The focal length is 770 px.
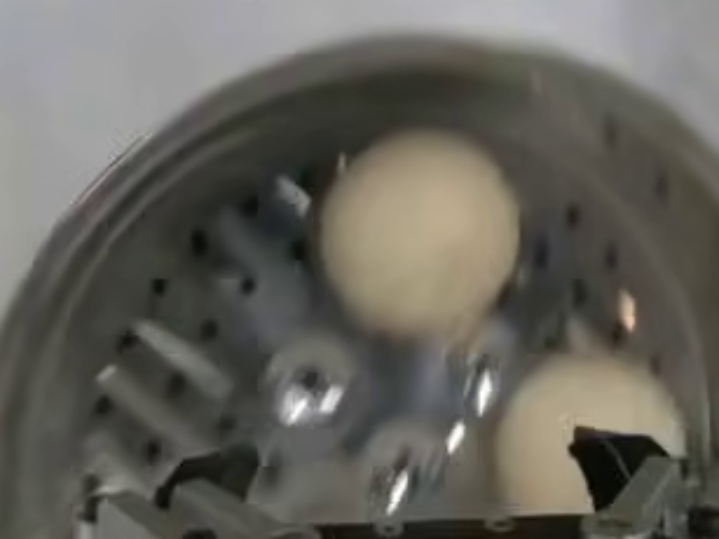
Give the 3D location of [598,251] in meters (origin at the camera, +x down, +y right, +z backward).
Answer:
(-0.007, 0.102, -0.326)

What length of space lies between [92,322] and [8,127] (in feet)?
0.630

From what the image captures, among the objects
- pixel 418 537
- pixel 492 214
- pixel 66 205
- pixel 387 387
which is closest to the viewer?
pixel 418 537

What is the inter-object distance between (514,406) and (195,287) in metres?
0.134

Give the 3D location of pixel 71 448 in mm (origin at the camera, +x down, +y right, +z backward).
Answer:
(64, -103, -278)

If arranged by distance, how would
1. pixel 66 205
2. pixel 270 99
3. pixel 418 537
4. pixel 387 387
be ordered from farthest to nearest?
pixel 66 205 → pixel 387 387 → pixel 270 99 → pixel 418 537

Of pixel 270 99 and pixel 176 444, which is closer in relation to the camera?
pixel 270 99

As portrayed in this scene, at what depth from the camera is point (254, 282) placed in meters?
0.294

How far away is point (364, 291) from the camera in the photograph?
0.911 ft

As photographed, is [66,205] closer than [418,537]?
No

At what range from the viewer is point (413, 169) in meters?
0.277

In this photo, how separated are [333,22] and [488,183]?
21.1 centimetres

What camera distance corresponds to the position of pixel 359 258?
27.4 centimetres

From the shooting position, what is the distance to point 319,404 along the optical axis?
0.995ft

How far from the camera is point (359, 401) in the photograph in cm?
30.7

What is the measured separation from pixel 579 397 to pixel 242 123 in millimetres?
164

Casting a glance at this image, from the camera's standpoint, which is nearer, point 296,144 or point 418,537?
point 418,537

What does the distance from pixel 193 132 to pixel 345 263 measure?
0.077 metres

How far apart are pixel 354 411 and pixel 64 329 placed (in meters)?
0.114

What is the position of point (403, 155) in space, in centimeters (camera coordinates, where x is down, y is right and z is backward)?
(-4.1, 1.6, -28.3)

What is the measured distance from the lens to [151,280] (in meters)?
0.283

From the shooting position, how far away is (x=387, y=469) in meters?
0.310

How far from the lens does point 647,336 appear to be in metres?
0.331
